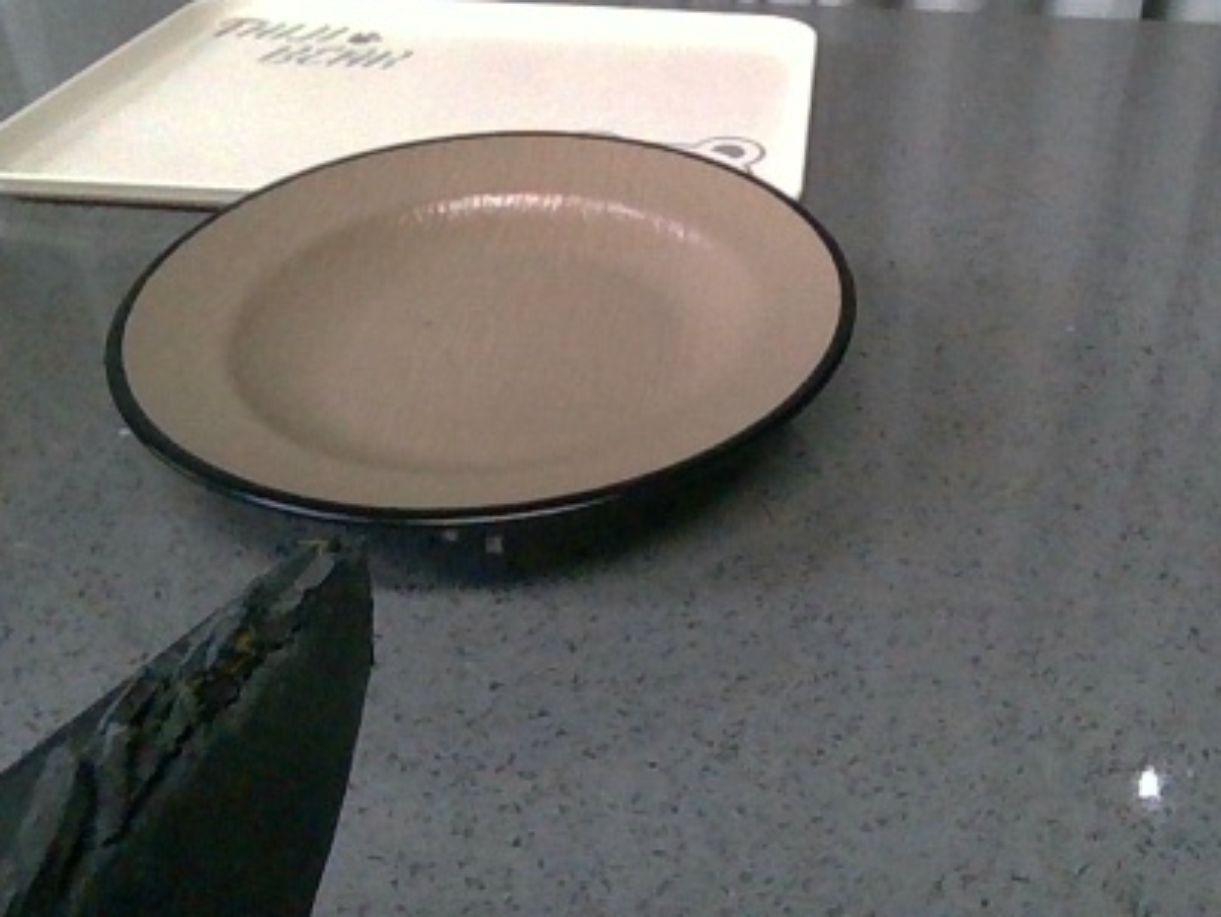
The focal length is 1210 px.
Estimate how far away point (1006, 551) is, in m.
0.348
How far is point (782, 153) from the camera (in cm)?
57.8
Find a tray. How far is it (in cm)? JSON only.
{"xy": [247, 89], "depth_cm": 64.9}
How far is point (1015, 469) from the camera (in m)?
0.380
